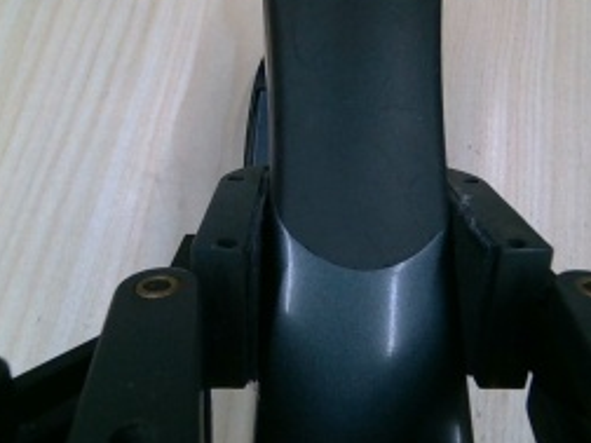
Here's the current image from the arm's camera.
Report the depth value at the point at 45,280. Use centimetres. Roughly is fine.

Its depth is about 17 centimetres.

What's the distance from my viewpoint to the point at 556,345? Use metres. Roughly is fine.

Its depth is about 0.07 metres.

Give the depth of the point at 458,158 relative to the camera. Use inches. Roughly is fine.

It's about 7 inches away.

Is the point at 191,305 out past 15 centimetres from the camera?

no

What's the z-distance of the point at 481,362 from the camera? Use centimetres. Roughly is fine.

Around 8 centimetres.

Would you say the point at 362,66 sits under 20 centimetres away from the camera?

yes

